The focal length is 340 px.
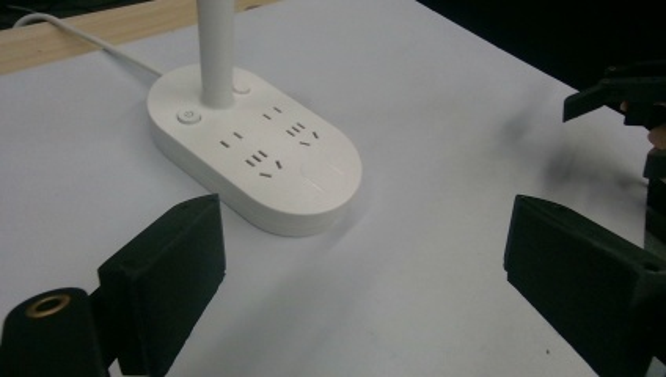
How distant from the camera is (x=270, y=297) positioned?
0.214 m

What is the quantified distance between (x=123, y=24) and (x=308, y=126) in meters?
0.275

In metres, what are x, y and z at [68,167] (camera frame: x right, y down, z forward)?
(-0.184, -0.015, 0.234)

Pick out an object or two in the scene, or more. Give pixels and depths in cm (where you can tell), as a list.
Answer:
- pole [214,47]: 22.0 cm
- white cord [85,38]

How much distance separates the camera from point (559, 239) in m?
0.076

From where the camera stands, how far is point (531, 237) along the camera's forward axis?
0.275 ft

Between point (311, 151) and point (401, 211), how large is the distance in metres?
0.090

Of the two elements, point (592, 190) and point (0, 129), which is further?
point (592, 190)

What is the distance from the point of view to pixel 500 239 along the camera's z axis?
0.290 m

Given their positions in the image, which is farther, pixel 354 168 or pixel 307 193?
pixel 354 168

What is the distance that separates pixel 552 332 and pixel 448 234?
0.099 meters

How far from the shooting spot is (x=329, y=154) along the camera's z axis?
0.258 metres

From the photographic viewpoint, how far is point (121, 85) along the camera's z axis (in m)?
0.292

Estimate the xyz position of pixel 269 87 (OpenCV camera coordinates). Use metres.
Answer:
(-0.054, -0.087, 0.290)

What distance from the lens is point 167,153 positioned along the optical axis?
0.252 metres

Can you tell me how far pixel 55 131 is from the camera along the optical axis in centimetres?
24.9

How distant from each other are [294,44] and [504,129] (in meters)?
0.263

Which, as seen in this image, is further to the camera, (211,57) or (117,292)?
(211,57)
